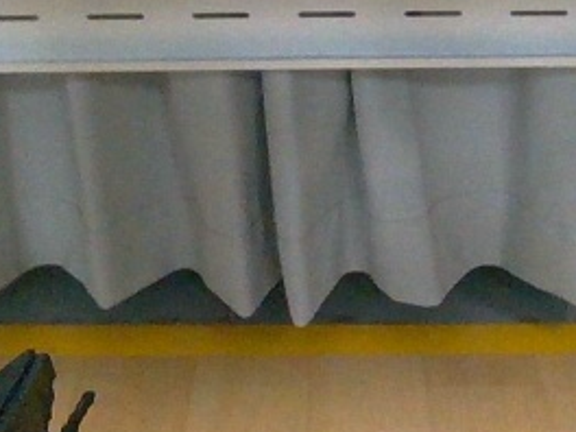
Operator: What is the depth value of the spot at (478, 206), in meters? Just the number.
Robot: 0.914
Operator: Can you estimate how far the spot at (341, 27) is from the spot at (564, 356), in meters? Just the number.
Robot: 0.423
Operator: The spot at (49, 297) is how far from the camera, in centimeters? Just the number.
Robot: 100.4
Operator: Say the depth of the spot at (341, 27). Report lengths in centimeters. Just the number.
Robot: 74.8
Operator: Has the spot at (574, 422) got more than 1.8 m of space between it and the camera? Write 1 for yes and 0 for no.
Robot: 0
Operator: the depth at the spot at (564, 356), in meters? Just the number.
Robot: 0.907
